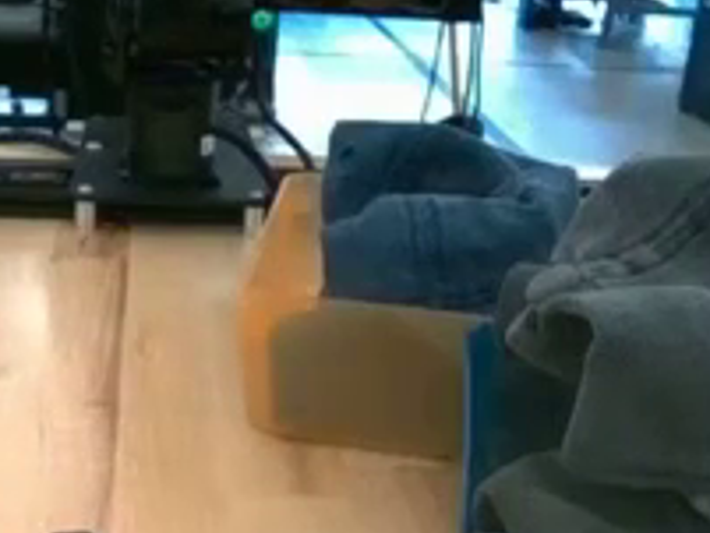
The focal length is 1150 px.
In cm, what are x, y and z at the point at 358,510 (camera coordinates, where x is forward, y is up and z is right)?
(43.4, -9.3, 0.1)

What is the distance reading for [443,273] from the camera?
1.514 feet

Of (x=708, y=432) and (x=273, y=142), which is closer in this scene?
(x=708, y=432)

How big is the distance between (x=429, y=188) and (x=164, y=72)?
273 millimetres

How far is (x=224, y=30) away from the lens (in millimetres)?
703

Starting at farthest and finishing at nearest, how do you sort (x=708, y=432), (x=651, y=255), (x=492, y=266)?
(x=492, y=266) > (x=651, y=255) > (x=708, y=432)

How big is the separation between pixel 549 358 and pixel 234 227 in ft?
1.483

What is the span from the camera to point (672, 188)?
40.7 centimetres

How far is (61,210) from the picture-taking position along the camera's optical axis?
0.733 m

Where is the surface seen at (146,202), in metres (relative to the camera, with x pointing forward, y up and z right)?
(0.712, 0.039, -0.131)

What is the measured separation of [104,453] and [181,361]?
9.7 centimetres

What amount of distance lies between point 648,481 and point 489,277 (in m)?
0.179

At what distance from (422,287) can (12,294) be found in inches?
9.87

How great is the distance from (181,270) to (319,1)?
179 mm

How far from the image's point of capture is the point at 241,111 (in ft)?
2.643

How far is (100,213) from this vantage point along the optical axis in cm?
73.3

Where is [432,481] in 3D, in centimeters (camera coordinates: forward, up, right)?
(45.9, -8.6, 3.0)

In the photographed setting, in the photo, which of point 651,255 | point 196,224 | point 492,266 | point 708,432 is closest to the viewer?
point 708,432

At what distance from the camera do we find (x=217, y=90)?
0.740 metres

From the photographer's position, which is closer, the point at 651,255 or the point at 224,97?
the point at 651,255

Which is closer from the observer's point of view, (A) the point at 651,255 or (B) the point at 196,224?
(A) the point at 651,255

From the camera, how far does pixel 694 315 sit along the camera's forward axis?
29.1 centimetres

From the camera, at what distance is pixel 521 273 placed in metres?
0.427
